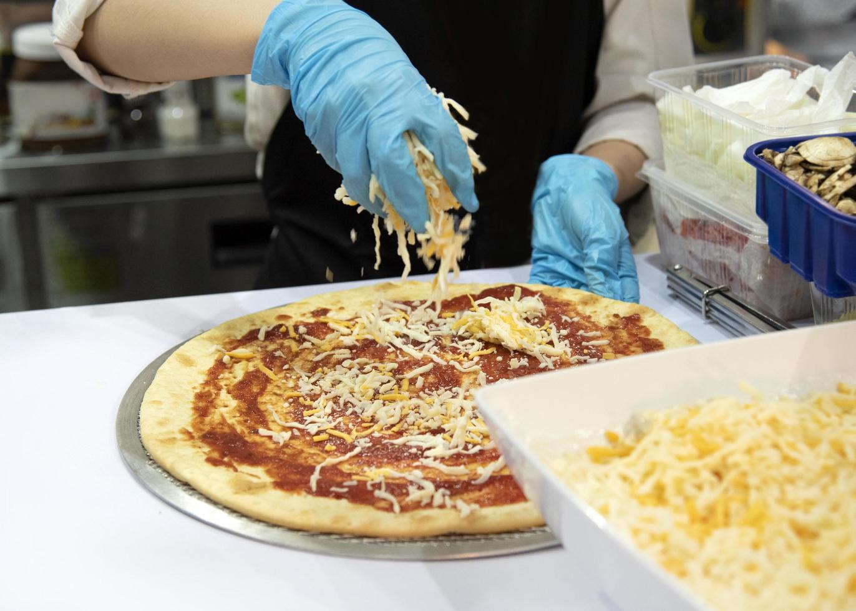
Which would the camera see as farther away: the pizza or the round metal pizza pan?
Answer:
the pizza
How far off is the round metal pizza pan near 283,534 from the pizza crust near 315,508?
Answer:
0.026 m
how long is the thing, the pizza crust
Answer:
0.369 m
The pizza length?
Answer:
0.404 m
